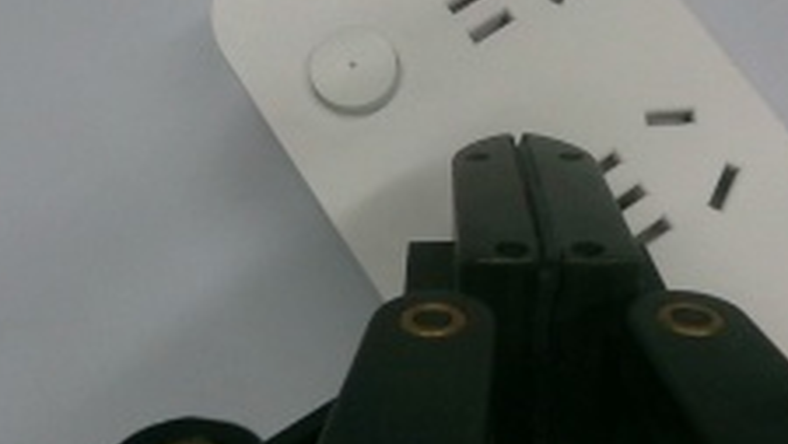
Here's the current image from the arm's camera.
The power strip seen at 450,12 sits 12 cm from the camera.
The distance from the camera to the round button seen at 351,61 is 12 cm.
